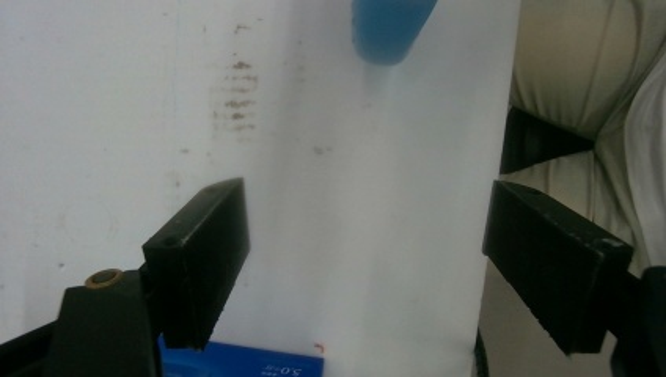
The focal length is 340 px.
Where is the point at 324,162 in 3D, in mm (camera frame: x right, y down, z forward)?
(-7, -23, 309)

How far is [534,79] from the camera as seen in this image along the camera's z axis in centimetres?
41.5

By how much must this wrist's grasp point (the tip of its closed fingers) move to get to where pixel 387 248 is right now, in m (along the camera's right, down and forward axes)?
(0.040, 0.049, 0.199)

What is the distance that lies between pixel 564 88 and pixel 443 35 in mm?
222

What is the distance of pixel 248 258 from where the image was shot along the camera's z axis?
0.322 metres

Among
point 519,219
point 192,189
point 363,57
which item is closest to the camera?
point 519,219

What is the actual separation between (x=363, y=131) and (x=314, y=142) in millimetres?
45

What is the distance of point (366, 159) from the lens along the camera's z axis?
0.307m

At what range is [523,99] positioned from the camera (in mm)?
443

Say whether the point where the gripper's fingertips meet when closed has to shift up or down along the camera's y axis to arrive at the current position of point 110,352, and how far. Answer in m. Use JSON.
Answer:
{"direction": "down", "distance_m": 0.018}

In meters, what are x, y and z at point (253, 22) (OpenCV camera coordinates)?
(-0.070, -0.149, 0.304)

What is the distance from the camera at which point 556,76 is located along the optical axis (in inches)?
15.94

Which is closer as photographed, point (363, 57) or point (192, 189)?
point (363, 57)

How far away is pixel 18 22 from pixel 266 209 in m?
0.294

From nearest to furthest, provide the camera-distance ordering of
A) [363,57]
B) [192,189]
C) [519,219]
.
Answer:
[519,219] → [363,57] → [192,189]

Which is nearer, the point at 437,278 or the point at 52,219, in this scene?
the point at 437,278

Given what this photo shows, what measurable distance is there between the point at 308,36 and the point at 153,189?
20.3cm

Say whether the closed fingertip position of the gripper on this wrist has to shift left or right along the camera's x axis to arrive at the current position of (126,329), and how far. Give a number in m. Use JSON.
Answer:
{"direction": "left", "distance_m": 0.044}

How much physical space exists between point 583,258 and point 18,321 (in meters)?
0.480

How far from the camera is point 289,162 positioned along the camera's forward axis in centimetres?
31.2

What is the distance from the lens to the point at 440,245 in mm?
308

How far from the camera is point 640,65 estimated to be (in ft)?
1.241

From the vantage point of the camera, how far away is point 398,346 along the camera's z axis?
1.046 ft

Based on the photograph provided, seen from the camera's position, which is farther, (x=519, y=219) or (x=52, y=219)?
(x=52, y=219)

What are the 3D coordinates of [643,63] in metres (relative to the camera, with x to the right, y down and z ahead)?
(0.347, -0.139, 0.377)

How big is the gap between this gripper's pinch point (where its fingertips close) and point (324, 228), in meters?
0.205

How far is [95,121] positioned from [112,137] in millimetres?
23
